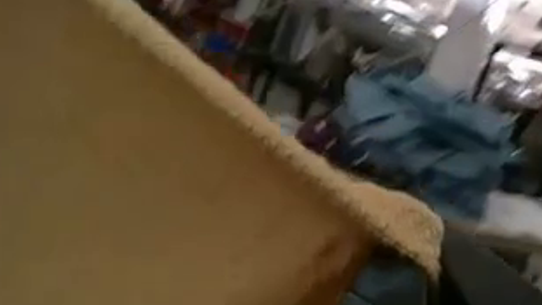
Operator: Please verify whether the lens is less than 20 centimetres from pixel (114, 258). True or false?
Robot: True
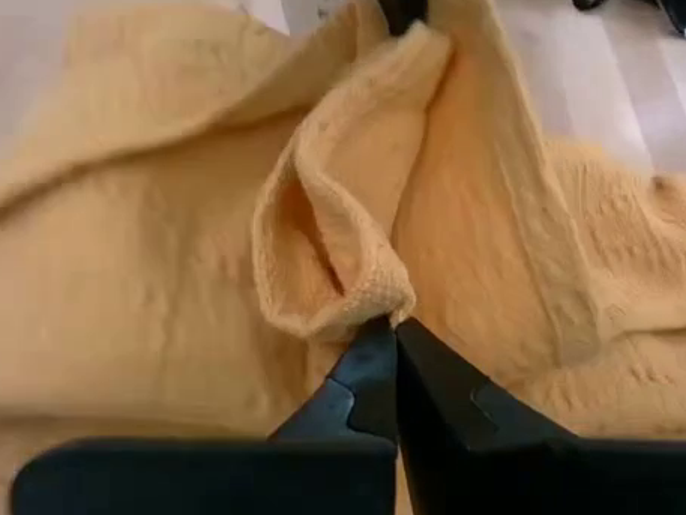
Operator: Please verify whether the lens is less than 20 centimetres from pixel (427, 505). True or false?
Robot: True
